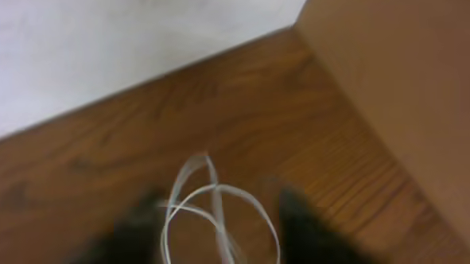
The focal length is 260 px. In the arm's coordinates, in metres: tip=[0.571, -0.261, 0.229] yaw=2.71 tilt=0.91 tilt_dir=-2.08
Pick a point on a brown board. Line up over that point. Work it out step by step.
Brown board: pixel (391, 72)
Spot straight below the gripper: (194, 240)
Error right in the image ~ 0.235 m
Error up in the image ~ 0.190 m
Image right, in the arm's axes = (cos(yaw), sin(yaw)) = (cos(2.71), sin(2.71)) = (-0.908, 0.418)
Image up, in the arm's axes = (-sin(yaw), cos(yaw)) = (-0.418, -0.908)
Move = error right * image right + error up * image up = 0.235 * (-0.908, 0.418) + 0.190 * (-0.418, -0.908) = (-0.293, -0.074) m
Goal = tip + move = (0.571, -0.261) + (-0.293, -0.074) = (0.278, -0.335) m
Length of the move = sqrt((-0.293)**2 + (-0.074)**2) = 0.302 m
Lined up to begin with (within 0.02 m)? 0.302 >= 0.02, so no
